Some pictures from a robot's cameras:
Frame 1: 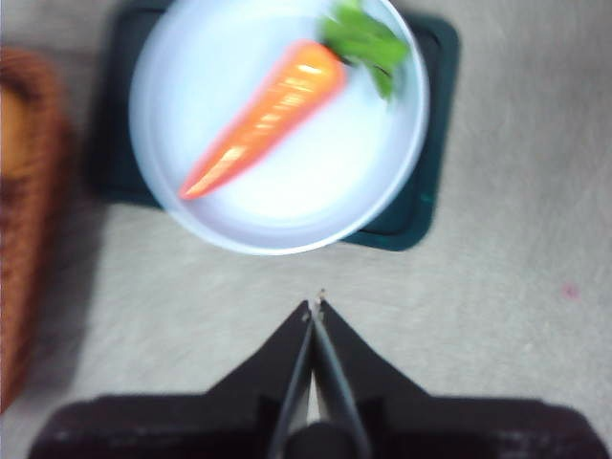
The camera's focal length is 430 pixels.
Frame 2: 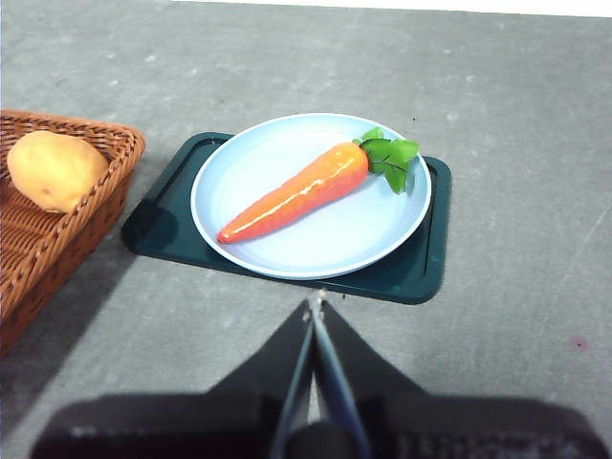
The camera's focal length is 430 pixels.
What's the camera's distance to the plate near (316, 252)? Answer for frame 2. ~332 mm
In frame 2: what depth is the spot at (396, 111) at ~467 mm
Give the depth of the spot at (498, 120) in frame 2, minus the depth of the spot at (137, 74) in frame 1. 115 mm
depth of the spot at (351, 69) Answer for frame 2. ~534 mm
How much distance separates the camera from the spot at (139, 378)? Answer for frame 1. ~326 mm
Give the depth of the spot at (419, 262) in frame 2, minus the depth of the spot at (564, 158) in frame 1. 54 mm
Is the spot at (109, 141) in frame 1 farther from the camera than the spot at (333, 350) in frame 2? Yep
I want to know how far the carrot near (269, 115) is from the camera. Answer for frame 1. ~271 mm
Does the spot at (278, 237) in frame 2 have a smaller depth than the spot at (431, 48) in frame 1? Nope
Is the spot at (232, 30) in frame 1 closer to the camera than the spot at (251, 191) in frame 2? Yep
